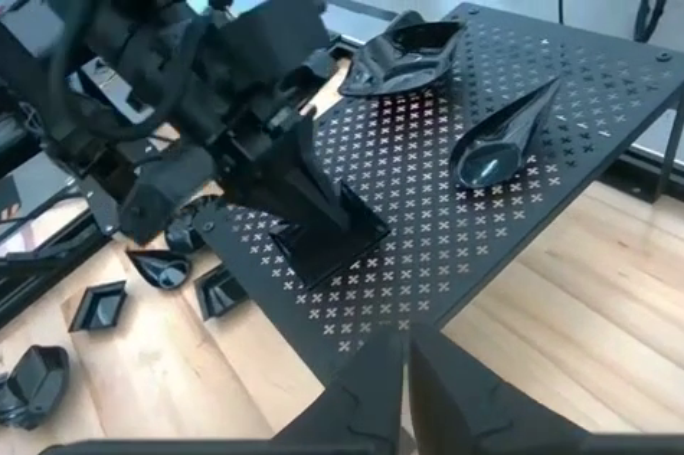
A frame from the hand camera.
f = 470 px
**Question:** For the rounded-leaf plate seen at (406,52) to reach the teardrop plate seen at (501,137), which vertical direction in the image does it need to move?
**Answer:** Down

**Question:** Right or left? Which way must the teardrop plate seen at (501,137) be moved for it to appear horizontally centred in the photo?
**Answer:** Left

